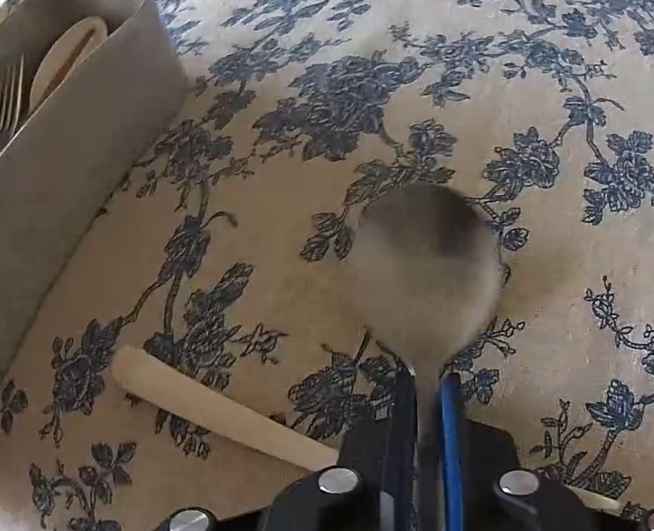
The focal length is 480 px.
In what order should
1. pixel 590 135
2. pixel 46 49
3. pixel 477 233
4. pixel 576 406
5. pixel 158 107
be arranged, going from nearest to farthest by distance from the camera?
pixel 576 406, pixel 477 233, pixel 590 135, pixel 158 107, pixel 46 49

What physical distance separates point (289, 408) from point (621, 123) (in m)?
0.165

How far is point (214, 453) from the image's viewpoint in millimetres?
130

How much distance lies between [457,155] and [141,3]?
0.451ft

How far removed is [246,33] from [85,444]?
0.197 meters

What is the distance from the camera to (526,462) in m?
0.112

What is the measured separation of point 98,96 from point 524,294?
0.164m

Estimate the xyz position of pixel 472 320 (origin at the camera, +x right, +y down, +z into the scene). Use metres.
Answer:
(0.041, 0.016, 0.131)

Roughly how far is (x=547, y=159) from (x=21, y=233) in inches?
7.60

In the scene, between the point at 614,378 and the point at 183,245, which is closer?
the point at 614,378

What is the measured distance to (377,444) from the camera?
92 mm

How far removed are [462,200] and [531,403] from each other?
2.53 inches

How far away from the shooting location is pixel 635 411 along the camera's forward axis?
112 millimetres

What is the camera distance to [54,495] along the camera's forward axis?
13.0cm

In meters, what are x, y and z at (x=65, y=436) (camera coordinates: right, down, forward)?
(-0.093, 0.057, 0.139)

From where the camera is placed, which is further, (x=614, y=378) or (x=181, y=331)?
(x=181, y=331)

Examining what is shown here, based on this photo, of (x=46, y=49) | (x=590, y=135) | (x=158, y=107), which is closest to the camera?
(x=590, y=135)

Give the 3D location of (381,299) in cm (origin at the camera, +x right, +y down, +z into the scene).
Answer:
(1.6, 1.0, 13.6)

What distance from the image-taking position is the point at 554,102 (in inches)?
6.71

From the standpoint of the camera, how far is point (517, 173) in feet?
0.513

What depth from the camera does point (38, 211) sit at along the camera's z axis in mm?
150

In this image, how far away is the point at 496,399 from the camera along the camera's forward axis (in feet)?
0.404

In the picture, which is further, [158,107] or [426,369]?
[158,107]
